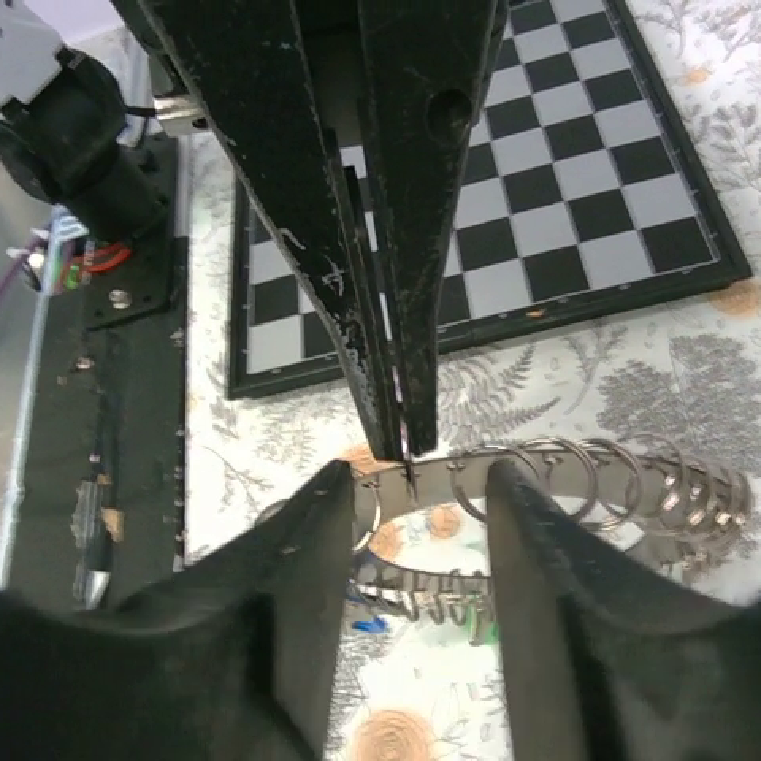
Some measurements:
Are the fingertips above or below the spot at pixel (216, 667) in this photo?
above
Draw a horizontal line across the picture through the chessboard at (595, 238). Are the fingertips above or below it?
below
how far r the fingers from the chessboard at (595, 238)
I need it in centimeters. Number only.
30.5
